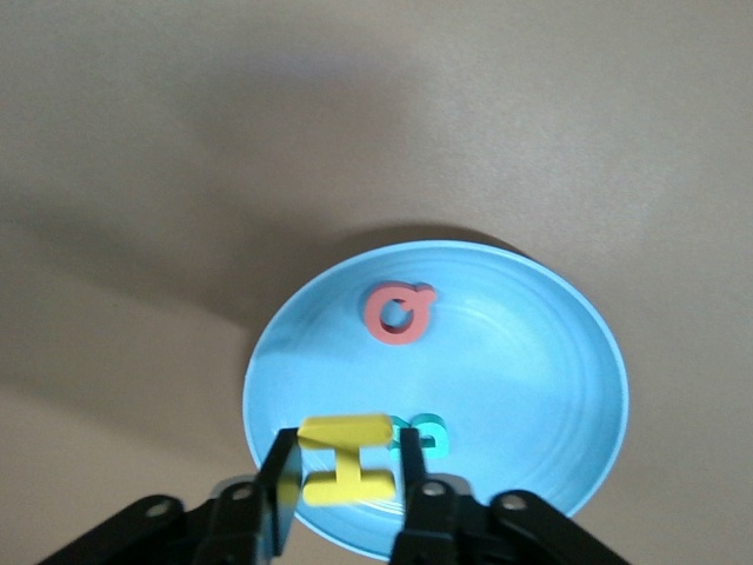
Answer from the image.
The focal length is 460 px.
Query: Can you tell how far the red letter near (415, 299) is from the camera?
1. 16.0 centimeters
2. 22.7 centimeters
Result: 2.
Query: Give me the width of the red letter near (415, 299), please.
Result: 3.1 centimeters
